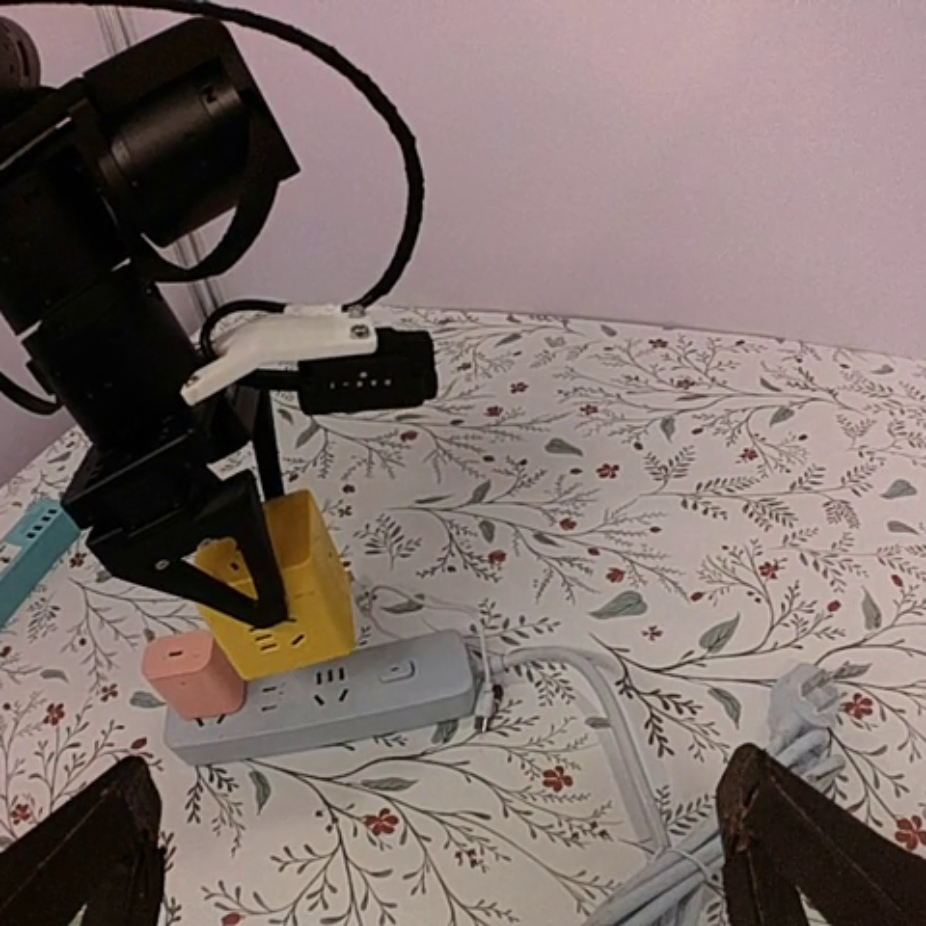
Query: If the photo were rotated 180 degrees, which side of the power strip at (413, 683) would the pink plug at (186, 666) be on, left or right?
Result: right
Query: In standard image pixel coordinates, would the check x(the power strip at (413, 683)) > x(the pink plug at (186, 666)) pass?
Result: yes
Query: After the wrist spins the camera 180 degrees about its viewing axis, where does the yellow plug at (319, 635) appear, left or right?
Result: right
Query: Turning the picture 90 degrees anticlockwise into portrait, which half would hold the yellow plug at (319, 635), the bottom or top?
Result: bottom
